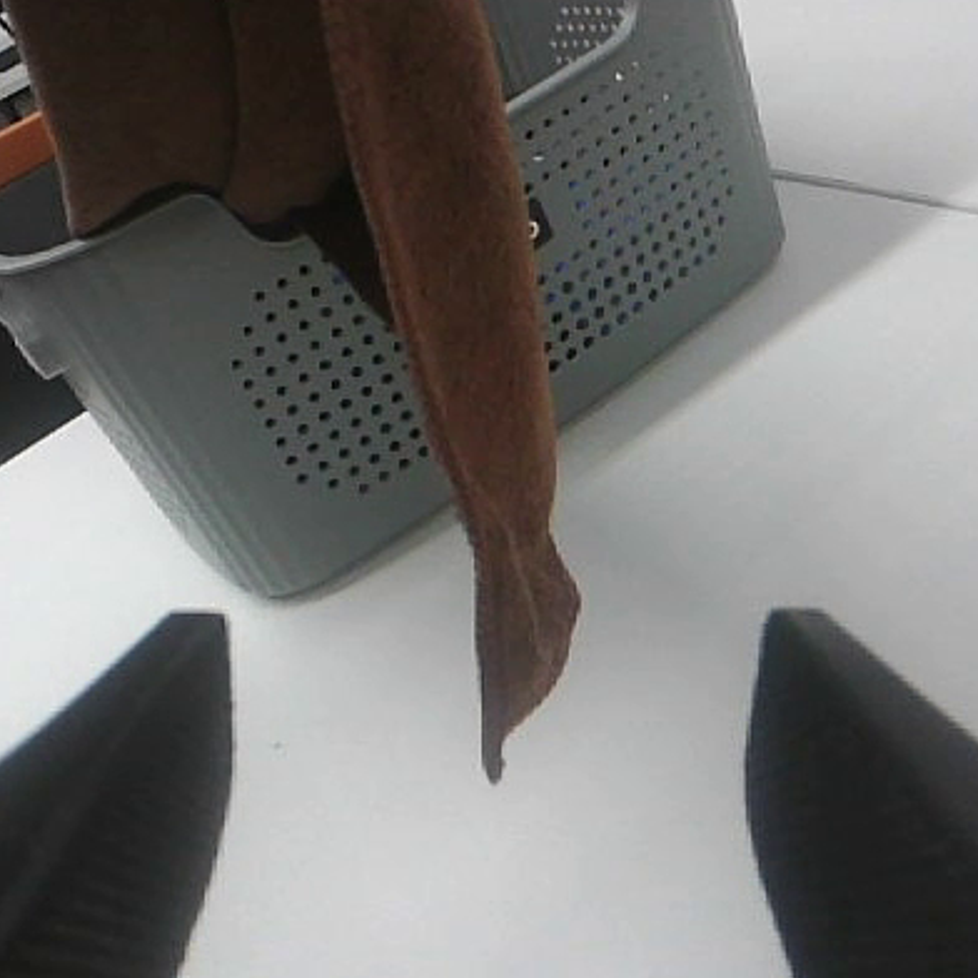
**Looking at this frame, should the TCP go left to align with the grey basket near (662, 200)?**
no

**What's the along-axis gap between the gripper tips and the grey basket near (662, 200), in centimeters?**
41.1 centimeters

